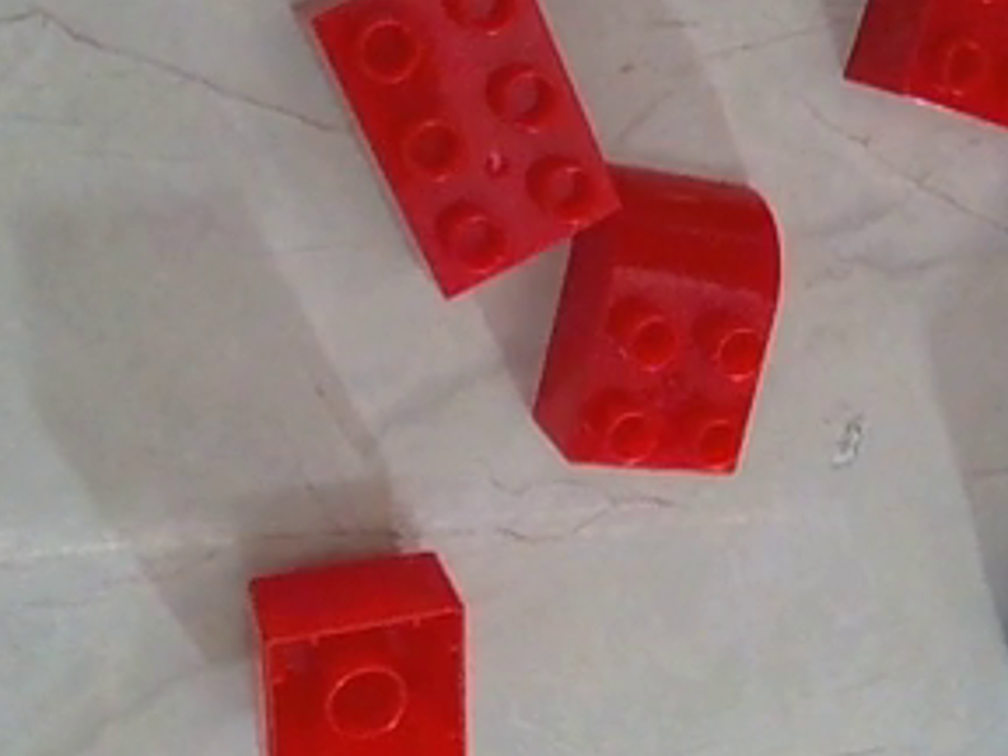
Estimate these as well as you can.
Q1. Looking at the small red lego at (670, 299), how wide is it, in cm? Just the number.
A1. 3.4

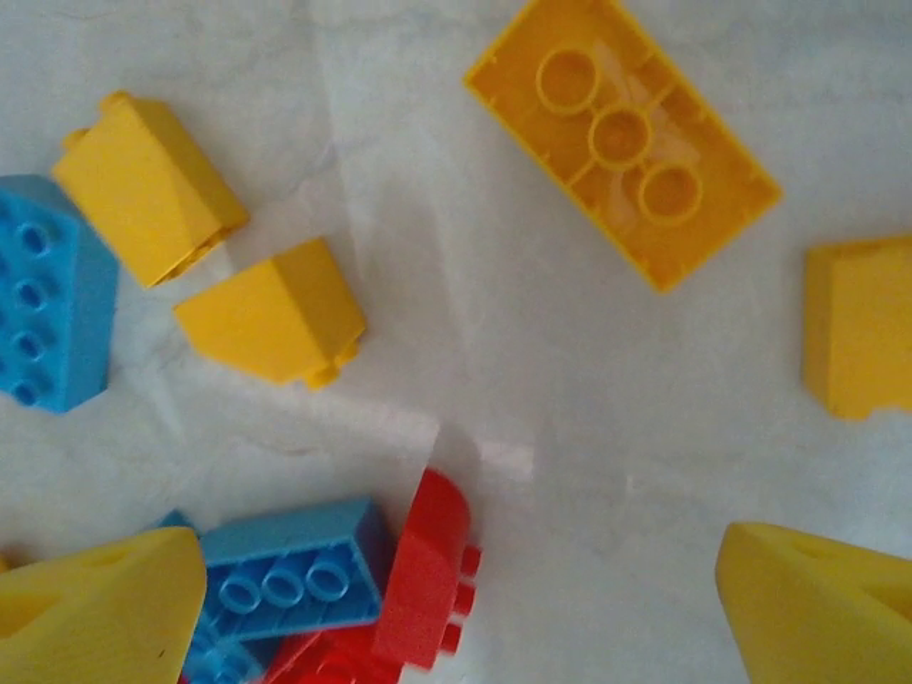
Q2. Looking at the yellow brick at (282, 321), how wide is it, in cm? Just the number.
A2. 3.9

